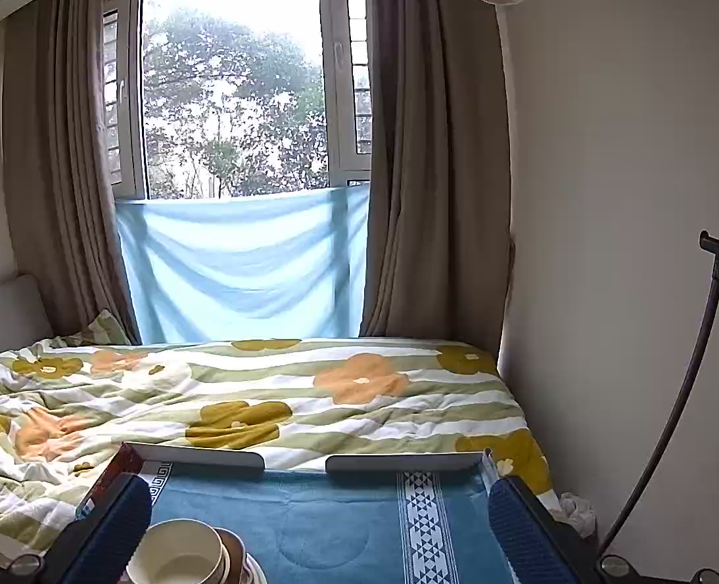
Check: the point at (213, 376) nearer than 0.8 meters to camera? No.
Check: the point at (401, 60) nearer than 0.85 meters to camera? No.
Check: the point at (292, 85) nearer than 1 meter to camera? No.
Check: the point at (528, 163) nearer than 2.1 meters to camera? Yes.
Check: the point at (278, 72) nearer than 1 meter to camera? No.
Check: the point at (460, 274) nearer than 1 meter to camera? No.
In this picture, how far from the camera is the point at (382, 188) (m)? That's 1.50 meters.
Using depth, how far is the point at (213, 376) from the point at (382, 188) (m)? Straight line: 0.91 meters.
